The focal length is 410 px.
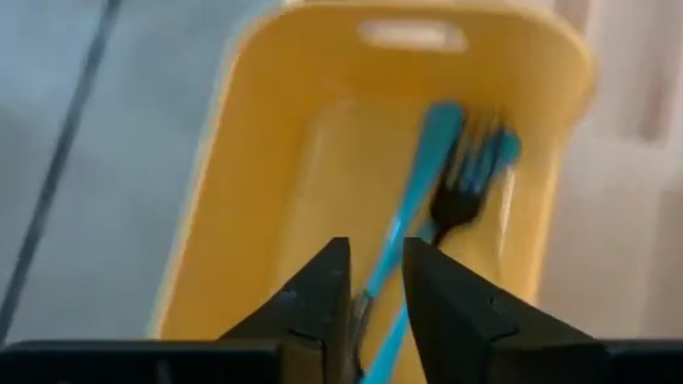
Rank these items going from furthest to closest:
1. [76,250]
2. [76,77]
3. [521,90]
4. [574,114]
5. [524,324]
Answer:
[76,77]
[76,250]
[521,90]
[574,114]
[524,324]

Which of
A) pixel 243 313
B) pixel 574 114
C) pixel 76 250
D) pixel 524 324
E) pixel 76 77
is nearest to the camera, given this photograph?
pixel 524 324

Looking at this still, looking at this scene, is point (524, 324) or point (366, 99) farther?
point (366, 99)

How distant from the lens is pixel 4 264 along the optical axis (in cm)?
145.4

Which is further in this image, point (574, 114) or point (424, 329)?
point (574, 114)

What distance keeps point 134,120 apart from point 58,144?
34.1 centimetres

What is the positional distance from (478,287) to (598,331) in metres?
0.14

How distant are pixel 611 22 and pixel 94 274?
151.2 cm

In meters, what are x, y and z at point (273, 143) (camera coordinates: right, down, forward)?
(-0.034, -0.025, 0.208)

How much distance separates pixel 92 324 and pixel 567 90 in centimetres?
151.8

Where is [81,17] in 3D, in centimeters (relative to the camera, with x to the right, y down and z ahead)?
(-99.4, -67.0, 154.4)

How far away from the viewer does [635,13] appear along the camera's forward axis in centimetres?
19.3

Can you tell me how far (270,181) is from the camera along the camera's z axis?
20.9 cm

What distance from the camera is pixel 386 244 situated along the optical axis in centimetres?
20.4

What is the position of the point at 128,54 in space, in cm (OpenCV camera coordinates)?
(-75.6, -48.7, 143.9)

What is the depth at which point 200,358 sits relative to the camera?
0.03 metres

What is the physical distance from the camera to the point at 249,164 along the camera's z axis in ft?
0.62

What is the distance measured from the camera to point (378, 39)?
187 millimetres

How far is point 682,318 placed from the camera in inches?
6.70

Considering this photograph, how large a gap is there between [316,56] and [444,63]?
0.202ft

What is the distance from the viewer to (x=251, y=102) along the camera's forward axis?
0.599 ft

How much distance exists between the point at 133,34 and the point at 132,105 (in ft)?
0.89

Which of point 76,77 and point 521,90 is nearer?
point 521,90
